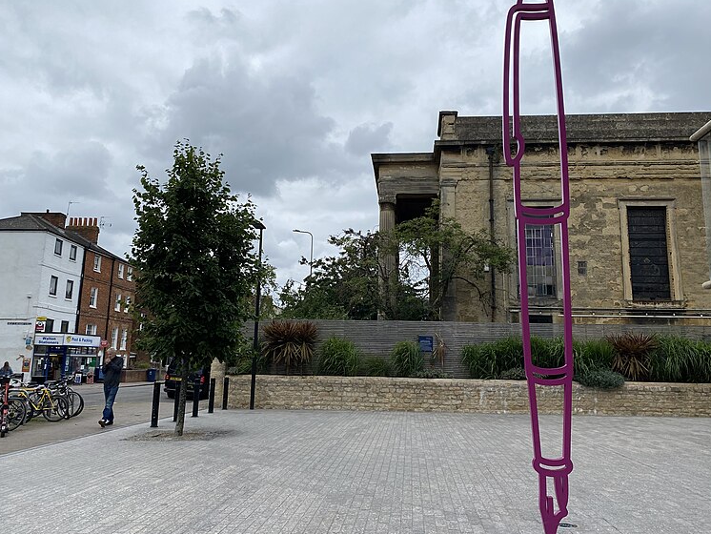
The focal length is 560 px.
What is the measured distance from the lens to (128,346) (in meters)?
41.2

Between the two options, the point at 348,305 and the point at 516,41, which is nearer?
the point at 516,41

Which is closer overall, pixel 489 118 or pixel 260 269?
pixel 260 269

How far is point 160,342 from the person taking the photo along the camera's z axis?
10.7 metres

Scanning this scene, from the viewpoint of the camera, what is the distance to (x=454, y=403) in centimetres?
1530

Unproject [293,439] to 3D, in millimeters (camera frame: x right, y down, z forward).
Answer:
(-1132, 3123, 10249)

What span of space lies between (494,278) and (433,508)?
62.0 ft

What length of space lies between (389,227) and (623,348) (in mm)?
12455

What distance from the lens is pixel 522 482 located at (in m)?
6.92

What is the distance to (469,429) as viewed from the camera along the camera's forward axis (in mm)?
12039

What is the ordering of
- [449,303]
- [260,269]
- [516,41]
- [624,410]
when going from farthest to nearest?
[449,303], [624,410], [260,269], [516,41]

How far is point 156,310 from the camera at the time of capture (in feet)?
35.1

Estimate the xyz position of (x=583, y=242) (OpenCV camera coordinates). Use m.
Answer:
(9.77, -1.04, 24.00)

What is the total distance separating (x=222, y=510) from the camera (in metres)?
5.44

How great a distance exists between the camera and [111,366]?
1296 centimetres

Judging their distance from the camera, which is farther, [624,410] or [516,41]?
[624,410]

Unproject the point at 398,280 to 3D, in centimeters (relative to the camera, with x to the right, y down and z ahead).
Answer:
(179, 57, 2320)

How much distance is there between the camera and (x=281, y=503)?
18.9ft

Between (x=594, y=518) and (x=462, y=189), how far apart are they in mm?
20657

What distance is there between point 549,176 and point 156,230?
18740 mm

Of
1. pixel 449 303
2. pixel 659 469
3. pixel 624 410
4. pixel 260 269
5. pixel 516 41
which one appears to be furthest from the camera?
pixel 449 303

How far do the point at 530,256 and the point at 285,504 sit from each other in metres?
20.5

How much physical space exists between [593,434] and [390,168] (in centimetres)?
1849
